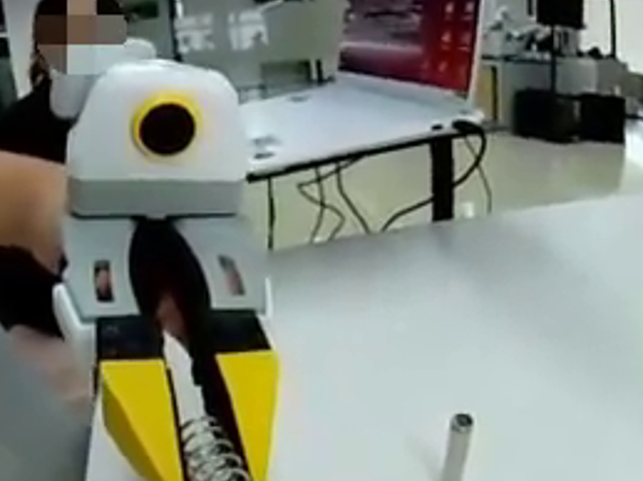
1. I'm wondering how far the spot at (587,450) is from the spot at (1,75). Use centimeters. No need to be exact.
It's about 613 cm.
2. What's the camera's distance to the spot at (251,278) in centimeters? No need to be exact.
About 22 cm from the camera.
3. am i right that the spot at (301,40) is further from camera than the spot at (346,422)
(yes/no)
yes
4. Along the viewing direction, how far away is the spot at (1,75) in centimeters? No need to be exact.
Its depth is about 483 cm.
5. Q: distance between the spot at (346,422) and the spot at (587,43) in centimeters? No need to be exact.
Best guess: 638 cm.
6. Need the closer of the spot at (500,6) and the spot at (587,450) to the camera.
The spot at (587,450) is nearer the lens.
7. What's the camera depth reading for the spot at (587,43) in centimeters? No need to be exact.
The camera is 532 cm from the spot at (587,43).
